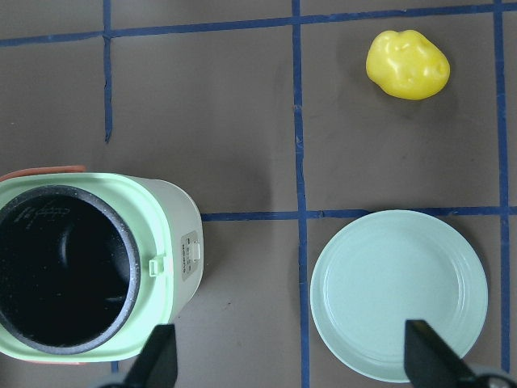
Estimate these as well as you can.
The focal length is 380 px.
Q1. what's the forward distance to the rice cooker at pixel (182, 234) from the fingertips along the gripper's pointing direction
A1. 19.9 cm.

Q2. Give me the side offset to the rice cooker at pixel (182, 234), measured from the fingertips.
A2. Left 8.6 cm.

